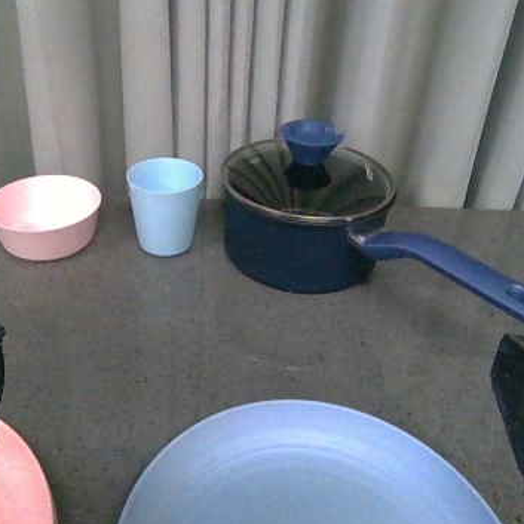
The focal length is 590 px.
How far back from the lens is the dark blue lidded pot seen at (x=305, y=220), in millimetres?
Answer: 505 mm.
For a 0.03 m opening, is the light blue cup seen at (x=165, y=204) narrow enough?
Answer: No.
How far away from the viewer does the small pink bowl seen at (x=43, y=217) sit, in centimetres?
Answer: 65.0 cm.
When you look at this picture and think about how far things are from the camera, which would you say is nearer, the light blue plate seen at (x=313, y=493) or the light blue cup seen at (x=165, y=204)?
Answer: The light blue plate.
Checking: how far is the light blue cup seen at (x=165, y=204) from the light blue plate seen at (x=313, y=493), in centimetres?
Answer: 28.5 cm.
